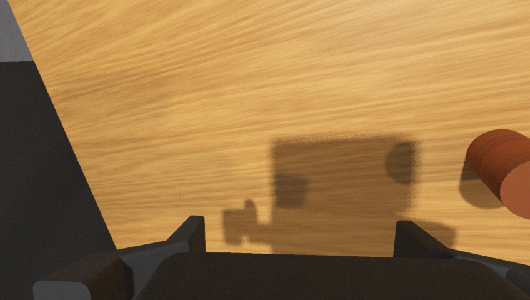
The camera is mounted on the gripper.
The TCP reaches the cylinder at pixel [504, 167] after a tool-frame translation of 8.4 centimetres right, 3.0 centimetres up and 0.7 centimetres forward.
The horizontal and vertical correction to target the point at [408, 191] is 7.1 centimetres right and 0.3 centimetres up.
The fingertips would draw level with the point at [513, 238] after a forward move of 4.2 centimetres.
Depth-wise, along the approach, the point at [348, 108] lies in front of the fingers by 5.7 centimetres.
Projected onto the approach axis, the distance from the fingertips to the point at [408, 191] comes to 5.4 centimetres.
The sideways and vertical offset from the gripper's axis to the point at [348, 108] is 3.3 centimetres right and 5.3 centimetres up.
